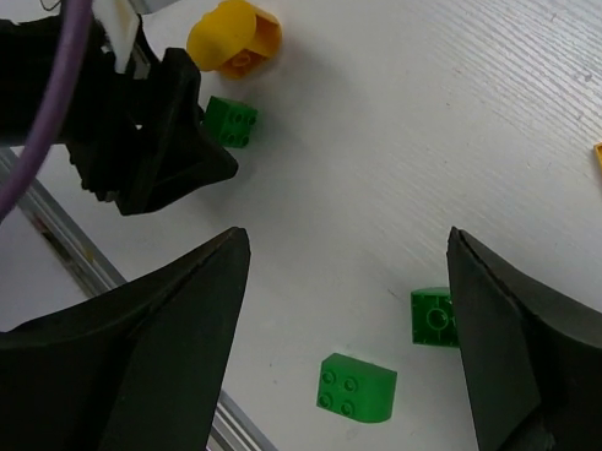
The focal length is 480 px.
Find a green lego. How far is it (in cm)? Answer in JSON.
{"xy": [356, 387], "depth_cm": 30.6}
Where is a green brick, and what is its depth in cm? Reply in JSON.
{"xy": [229, 120], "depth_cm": 34.0}
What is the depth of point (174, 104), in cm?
23.8
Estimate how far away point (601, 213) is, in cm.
26.8
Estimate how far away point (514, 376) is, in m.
0.09
